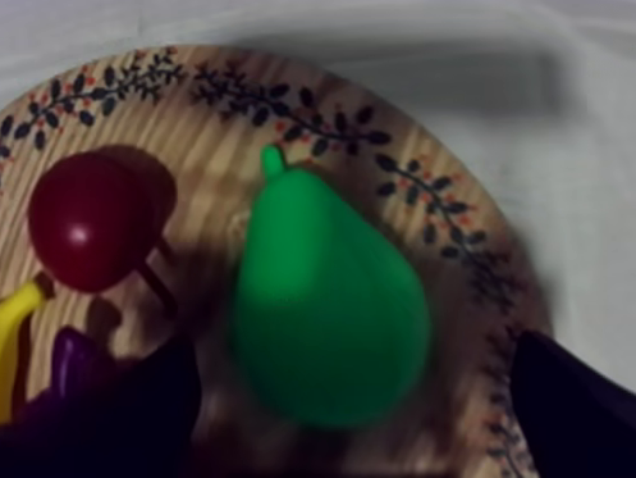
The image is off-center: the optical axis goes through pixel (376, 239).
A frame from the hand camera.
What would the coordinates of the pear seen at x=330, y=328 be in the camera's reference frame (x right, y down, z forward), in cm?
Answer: (-1.2, 2.4, 12.9)
